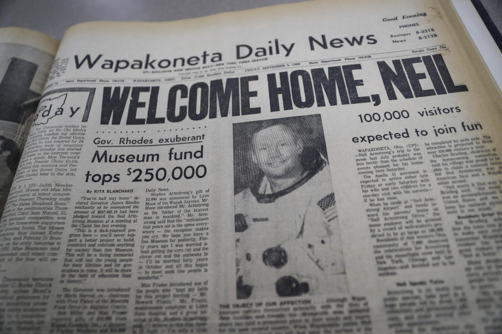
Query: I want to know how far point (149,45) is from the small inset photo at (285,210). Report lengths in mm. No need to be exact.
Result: 200 mm.
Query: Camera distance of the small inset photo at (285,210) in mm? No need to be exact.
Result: 245 mm.
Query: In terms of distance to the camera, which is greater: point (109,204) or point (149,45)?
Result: Point (149,45).
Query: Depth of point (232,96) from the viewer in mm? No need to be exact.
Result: 291 mm.
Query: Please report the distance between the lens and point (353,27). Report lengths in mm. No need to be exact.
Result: 306 mm.
